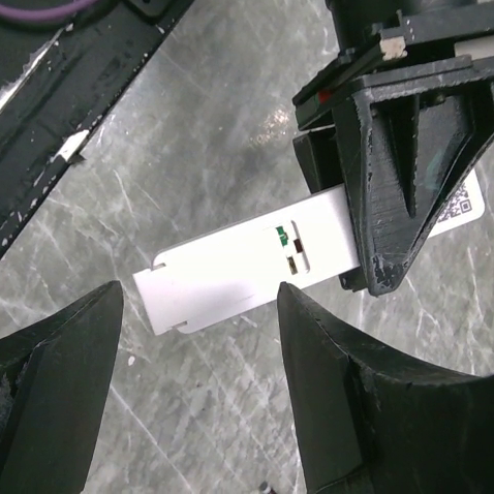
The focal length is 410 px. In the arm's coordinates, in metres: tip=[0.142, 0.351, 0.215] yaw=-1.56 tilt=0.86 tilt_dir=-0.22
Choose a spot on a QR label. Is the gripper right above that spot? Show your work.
QR label: at (460, 205)
Spot straight below the gripper: (190, 288)
Offset right in the image ≈ 0.120 m
Offset up in the image ≈ 0.034 m
Image right, in the arm's axes = (cos(yaw), sin(yaw)) = (cos(-1.56), sin(-1.56)) = (0.011, -1.000)
Image up, in the arm's axes = (-sin(yaw), cos(yaw)) = (1.000, 0.011)
Move = offset right · image right + offset up · image up = 0.120 · (0.011, -1.000) + 0.034 · (1.000, 0.011) = (0.035, -0.120) m
Goal = tip + move = (0.142, 0.351) + (0.035, -0.120) = (0.177, 0.231) m
Length of the move = √(0.035² + (-0.120)²) = 0.125 m
Lined up (within 0.02 m)? 0.125 ≥ 0.02, so no
